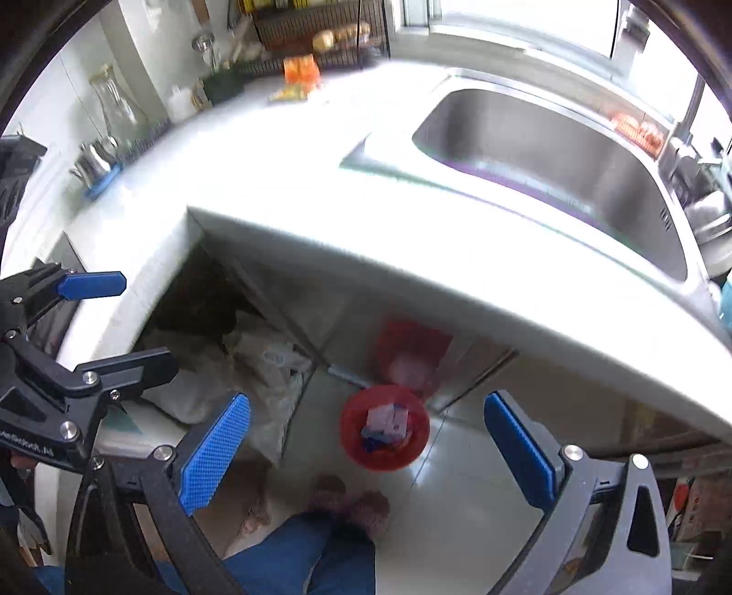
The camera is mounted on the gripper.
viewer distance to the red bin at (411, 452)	65 cm
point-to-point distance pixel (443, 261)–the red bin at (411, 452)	62 cm
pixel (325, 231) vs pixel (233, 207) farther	Pixel (233, 207)
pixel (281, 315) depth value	52 cm
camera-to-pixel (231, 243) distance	25 cm
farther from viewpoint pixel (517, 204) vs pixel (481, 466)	Pixel (481, 466)
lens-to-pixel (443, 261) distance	18 cm
